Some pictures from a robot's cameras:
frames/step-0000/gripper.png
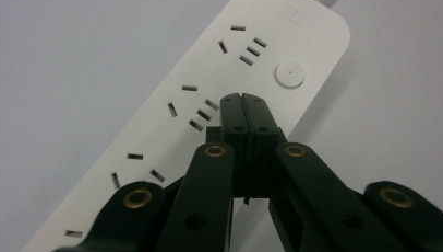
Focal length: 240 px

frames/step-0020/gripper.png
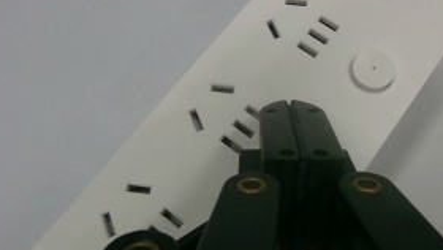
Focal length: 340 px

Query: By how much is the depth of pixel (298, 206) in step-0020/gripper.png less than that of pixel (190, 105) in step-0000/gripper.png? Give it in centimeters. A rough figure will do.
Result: 4
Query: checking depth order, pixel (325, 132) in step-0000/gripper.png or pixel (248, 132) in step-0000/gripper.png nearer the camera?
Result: pixel (248, 132) in step-0000/gripper.png
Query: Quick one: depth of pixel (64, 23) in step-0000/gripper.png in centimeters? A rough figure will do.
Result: 17
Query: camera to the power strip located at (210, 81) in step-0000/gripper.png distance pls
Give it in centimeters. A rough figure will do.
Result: 12
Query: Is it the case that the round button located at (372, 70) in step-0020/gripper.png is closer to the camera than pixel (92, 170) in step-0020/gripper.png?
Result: yes
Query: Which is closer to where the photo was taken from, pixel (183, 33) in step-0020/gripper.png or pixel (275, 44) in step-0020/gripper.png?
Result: pixel (275, 44) in step-0020/gripper.png
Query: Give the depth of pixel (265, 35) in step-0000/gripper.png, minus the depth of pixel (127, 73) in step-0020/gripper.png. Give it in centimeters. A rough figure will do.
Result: -4
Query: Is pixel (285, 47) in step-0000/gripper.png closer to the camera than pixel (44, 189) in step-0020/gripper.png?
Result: yes
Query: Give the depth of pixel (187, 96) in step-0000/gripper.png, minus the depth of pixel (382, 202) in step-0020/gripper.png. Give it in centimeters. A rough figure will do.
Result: 5
